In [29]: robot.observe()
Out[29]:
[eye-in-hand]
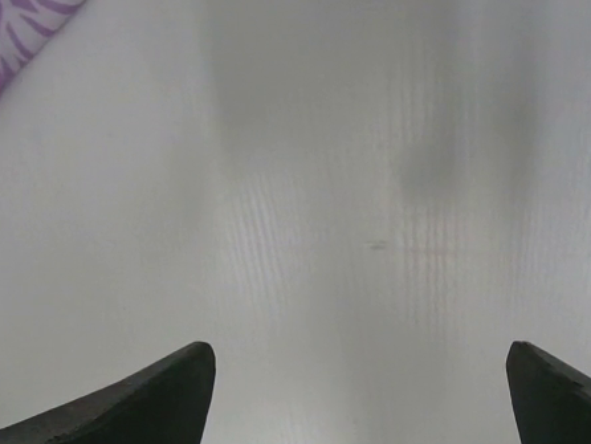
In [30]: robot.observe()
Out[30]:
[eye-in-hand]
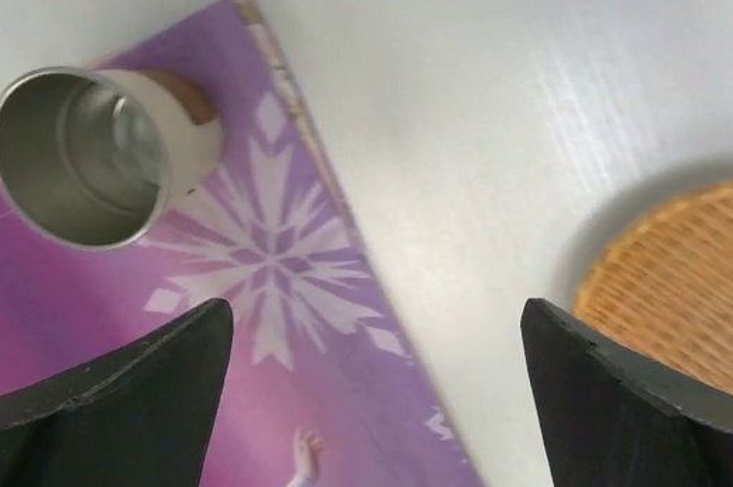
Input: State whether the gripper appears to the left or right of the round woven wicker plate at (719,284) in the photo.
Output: left
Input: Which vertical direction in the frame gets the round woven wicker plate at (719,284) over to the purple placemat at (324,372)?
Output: down
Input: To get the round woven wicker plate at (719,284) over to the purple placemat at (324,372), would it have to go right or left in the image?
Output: left
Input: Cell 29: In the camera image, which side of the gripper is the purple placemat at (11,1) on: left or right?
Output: left
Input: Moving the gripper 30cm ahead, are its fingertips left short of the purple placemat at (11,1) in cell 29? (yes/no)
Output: No.
